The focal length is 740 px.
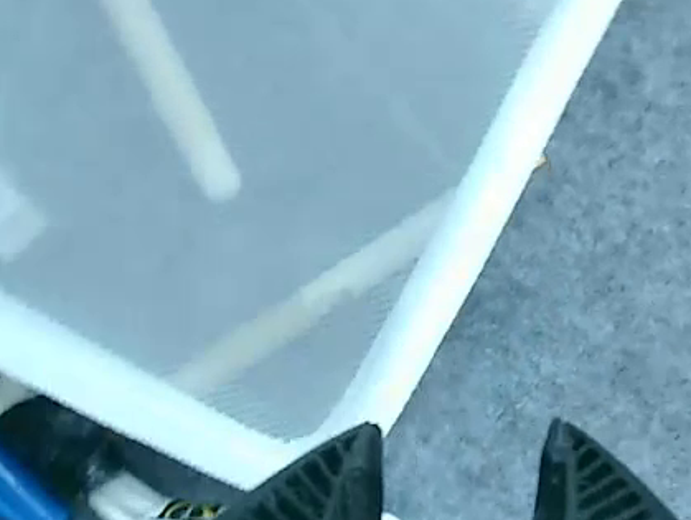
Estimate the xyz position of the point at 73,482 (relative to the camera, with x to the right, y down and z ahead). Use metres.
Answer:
(-0.076, 0.063, 0.218)

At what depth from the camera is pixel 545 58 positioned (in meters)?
0.212

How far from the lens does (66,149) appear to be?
22.1 cm

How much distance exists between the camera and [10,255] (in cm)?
21.6

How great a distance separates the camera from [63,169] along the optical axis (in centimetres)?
22.1

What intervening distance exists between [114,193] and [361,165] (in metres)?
0.070

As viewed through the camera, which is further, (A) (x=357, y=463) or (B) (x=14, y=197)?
(B) (x=14, y=197)

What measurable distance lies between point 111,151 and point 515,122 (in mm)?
113

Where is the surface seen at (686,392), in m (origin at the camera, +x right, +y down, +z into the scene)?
(0.103, 0.040, 0.214)

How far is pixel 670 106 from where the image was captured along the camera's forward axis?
21.4cm

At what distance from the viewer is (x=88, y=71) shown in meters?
0.221

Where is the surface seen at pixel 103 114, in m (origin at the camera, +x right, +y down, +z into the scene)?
(-0.067, -0.040, 0.220)

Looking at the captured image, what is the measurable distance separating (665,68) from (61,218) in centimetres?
17.9

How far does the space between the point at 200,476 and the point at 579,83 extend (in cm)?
15.9

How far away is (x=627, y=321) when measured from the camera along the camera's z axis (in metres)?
0.215

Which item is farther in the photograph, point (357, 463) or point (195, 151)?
point (195, 151)

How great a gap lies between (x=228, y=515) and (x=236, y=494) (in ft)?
0.403

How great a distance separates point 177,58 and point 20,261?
72mm

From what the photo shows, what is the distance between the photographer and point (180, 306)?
0.219 metres

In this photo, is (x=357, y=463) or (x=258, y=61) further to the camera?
(x=258, y=61)

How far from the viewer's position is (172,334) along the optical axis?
0.720 feet
